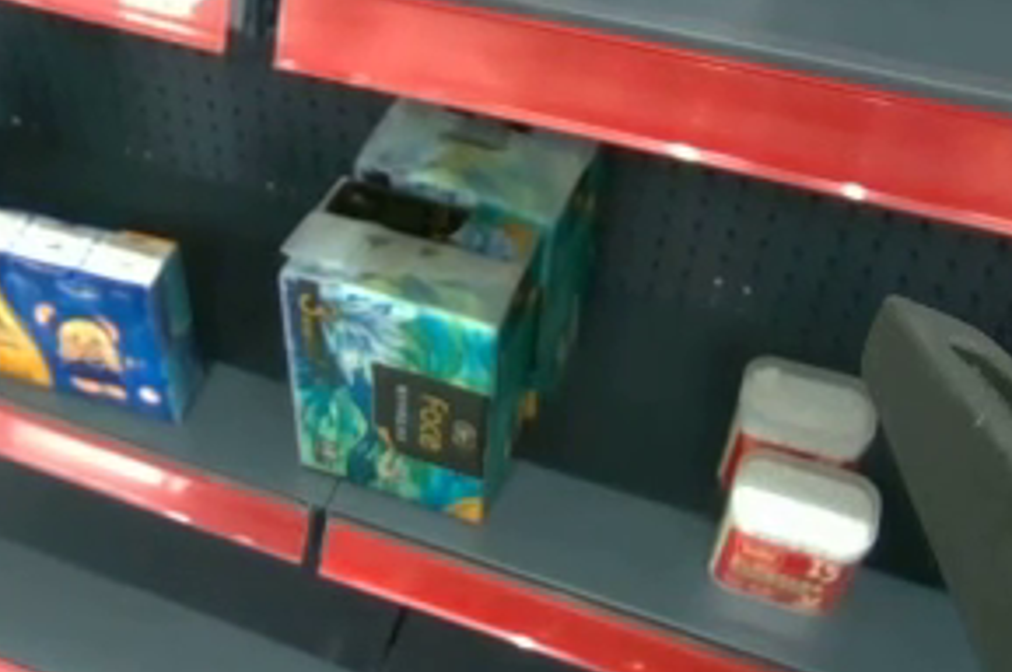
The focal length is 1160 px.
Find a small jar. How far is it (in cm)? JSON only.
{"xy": [796, 537], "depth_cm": 66.0}
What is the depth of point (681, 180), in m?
0.78
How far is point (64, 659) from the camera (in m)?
1.01
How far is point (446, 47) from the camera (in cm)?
44.8
